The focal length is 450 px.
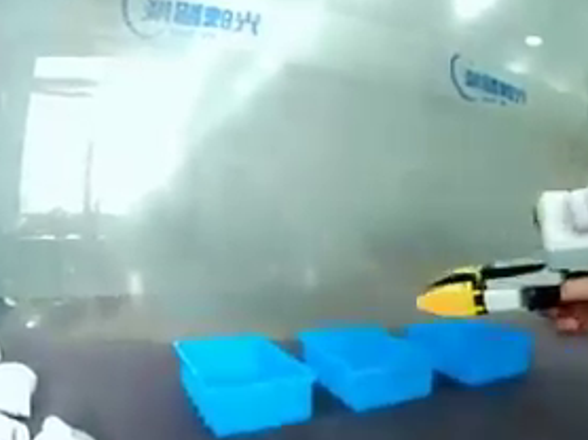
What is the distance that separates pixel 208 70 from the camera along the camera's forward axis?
0.70 m

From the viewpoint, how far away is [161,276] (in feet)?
2.26

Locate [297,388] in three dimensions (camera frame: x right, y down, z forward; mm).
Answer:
(-2, 168, 434)

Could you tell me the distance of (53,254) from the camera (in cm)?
62.5

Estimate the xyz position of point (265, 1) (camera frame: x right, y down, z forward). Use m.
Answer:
(-0.072, -0.379, 0.721)

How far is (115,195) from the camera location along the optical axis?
25.94 inches

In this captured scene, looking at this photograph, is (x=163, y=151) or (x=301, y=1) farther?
(x=301, y=1)

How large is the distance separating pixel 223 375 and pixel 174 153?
1.127ft

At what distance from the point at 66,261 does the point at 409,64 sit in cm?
70.3

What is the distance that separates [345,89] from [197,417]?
589 millimetres

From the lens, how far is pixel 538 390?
1.573ft

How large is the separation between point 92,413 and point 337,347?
13.60 inches

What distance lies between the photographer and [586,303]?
32.5 cm

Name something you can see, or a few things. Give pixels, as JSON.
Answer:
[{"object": "frosted glass wall", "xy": [311, 121]}]

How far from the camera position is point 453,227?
0.88 metres

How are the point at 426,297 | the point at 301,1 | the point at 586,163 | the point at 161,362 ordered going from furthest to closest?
1. the point at 586,163
2. the point at 301,1
3. the point at 161,362
4. the point at 426,297

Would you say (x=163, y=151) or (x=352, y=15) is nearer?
(x=163, y=151)

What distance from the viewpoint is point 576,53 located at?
101.6cm
